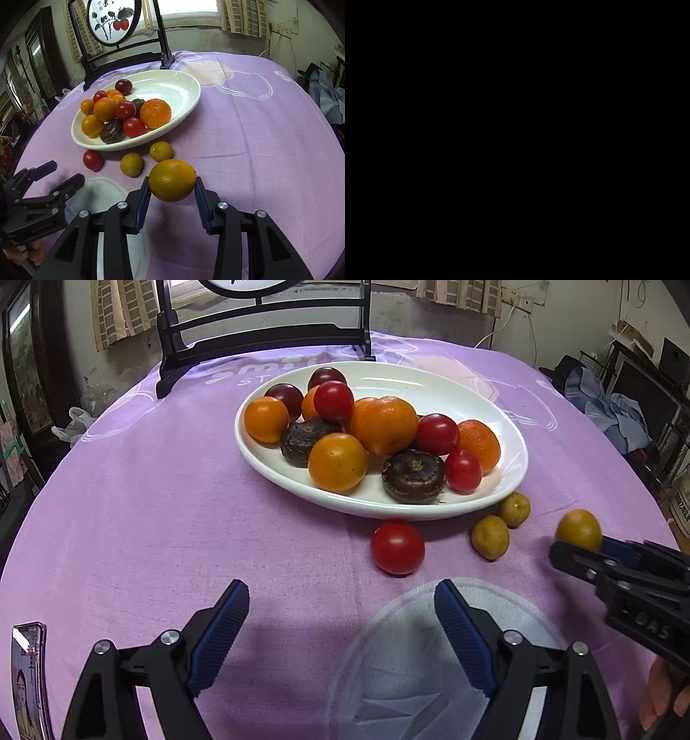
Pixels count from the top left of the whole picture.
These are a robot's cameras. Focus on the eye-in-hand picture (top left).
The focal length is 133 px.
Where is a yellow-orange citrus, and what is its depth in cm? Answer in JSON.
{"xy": [172, 179], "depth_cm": 9.9}
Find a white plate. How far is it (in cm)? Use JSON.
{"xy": [185, 86], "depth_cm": 24.5}
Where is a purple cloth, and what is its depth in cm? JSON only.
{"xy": [258, 140], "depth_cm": 15.7}
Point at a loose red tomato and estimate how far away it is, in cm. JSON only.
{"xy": [93, 159], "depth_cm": 15.5}
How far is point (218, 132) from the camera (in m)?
0.18
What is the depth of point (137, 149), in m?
0.18
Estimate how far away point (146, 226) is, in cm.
11.7
